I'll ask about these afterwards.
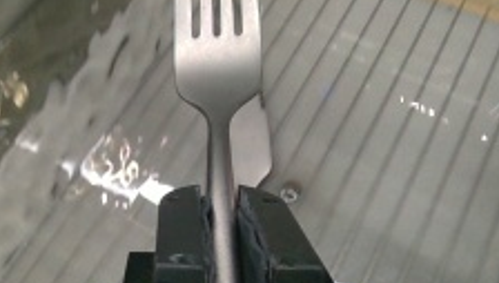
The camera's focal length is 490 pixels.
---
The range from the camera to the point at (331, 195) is 18 centimeters.
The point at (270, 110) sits 20 centimeters from the camera.
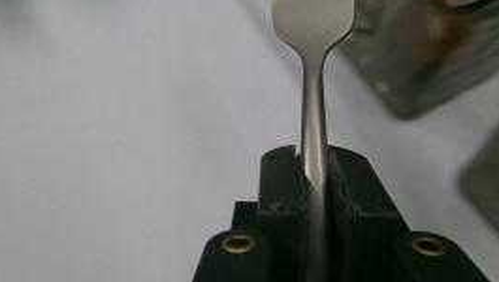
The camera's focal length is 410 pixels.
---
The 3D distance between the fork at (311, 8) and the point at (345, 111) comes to 9 centimeters.
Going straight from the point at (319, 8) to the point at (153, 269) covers 13 centimeters.
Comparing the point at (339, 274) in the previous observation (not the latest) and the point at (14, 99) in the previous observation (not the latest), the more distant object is the point at (339, 274) in the previous observation (not the latest).
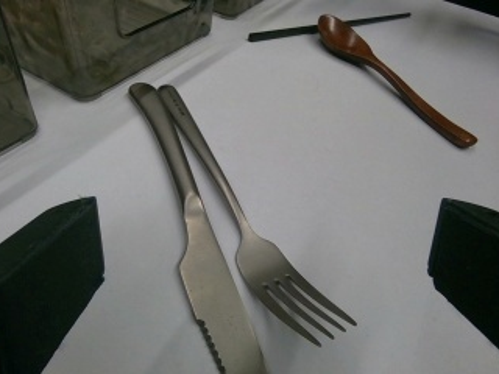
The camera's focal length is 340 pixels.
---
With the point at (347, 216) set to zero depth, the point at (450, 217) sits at -11 centimeters.
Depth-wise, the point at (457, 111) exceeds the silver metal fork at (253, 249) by 12 centimeters.
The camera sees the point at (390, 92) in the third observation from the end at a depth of 20 centimeters.
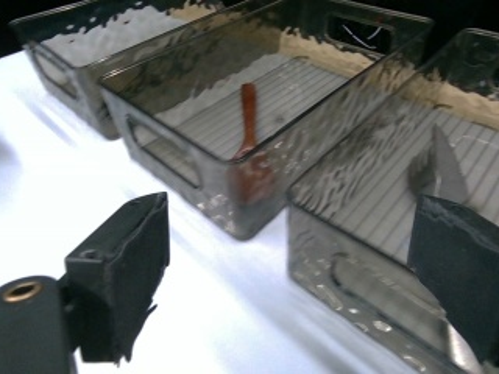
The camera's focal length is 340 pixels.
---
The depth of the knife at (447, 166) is 27 centimeters.
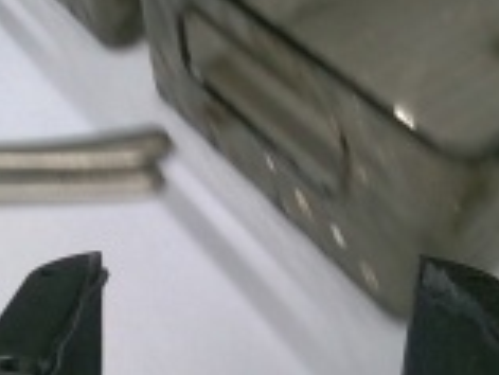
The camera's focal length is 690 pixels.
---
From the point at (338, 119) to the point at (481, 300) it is 11 centimeters.
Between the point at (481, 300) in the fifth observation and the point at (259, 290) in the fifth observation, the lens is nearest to the point at (481, 300) in the fifth observation.
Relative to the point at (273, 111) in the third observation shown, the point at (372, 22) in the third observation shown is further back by 14 centimeters.
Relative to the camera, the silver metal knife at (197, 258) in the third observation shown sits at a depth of 16 centimeters.
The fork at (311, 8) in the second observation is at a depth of 13 centimeters.
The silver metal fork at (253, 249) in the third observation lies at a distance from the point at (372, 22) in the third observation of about 34 centimeters.
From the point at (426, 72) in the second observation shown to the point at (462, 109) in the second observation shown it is 5 centimeters.
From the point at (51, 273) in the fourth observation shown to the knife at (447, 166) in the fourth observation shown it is 31 centimeters.
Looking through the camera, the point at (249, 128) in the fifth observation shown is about 24 centimeters away.
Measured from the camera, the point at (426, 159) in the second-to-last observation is 28 centimeters away.
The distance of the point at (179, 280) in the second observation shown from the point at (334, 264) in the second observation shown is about 12 centimeters.
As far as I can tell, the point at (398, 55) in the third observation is 34 centimeters from the camera.
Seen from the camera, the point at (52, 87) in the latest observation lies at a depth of 30 centimeters.
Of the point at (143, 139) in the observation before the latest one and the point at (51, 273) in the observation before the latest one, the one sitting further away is the point at (143, 139) in the observation before the latest one.
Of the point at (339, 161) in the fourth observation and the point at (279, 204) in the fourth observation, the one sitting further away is the point at (279, 204) in the fourth observation.
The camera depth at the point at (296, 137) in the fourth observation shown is 22 centimeters.
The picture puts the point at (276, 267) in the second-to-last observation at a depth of 22 centimeters.
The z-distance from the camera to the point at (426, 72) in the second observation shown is 17 centimeters.
